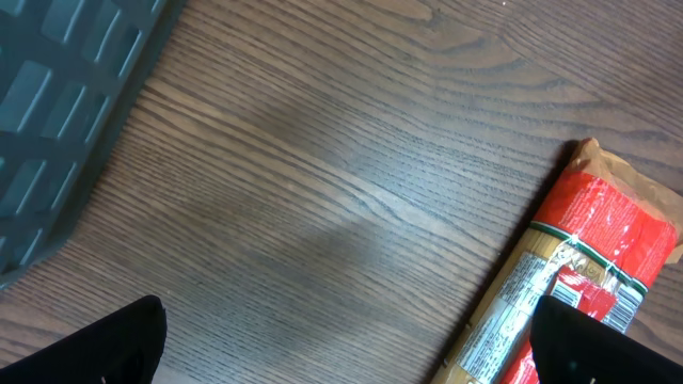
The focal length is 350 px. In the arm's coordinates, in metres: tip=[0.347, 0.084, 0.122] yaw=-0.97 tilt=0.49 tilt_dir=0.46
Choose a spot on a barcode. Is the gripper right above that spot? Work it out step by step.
Barcode: pixel (630, 299)
Going straight down, the gripper lands at: (326, 250)
Gap right in the image: about 0.183 m
Gap up in the image: about -0.025 m
Image right, in the arm's axes = (cos(yaw), sin(yaw)) = (cos(-0.97), sin(-0.97)) = (0.565, -0.825)
Image up, in the arm's axes = (-sin(yaw), cos(yaw)) = (0.825, 0.565)
Move = gap right * image right + gap up * image up = 0.183 * (0.565, -0.825) + (-0.025) * (0.825, 0.565) = (0.083, -0.165) m
Target = tip + move = (0.347, 0.084) + (0.083, -0.165) = (0.430, -0.081) m
Length of the move = sqrt(0.083^2 + (-0.165)^2) = 0.185 m
Lined up (within 0.02 m)? 0.185 >= 0.02, so no
